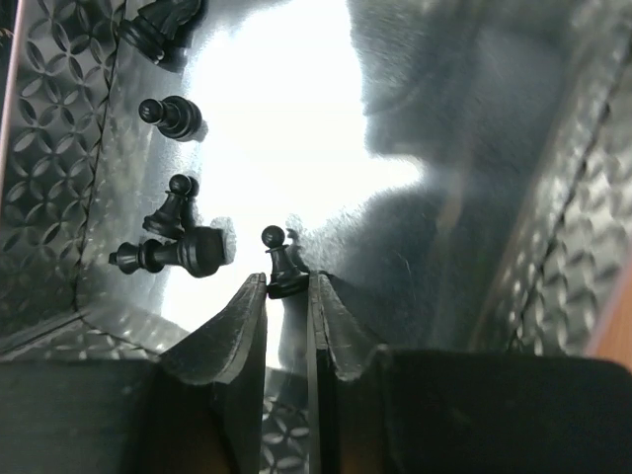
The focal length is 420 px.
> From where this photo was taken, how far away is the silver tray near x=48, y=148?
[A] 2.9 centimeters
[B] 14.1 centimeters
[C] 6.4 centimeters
B
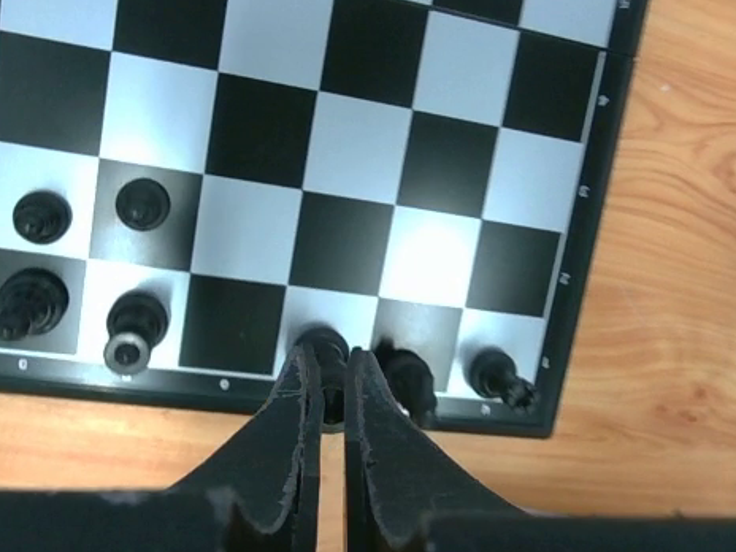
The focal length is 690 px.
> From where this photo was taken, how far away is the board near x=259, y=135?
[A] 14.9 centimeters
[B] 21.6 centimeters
B
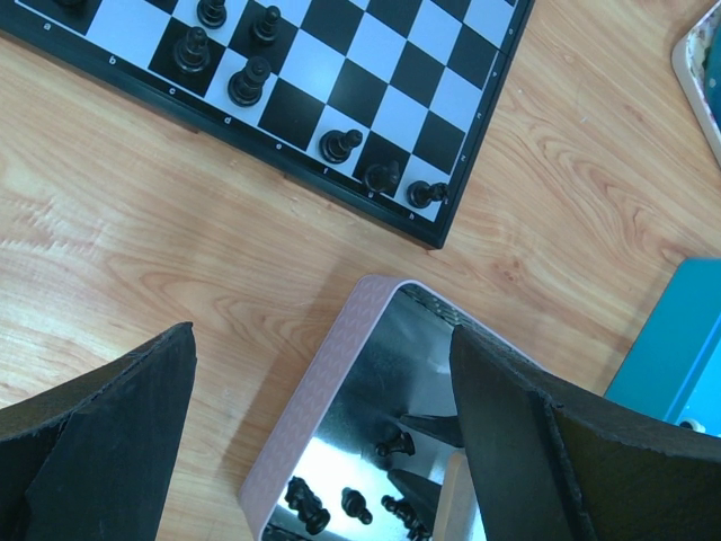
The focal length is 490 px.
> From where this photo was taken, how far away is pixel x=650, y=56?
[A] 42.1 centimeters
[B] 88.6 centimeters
A
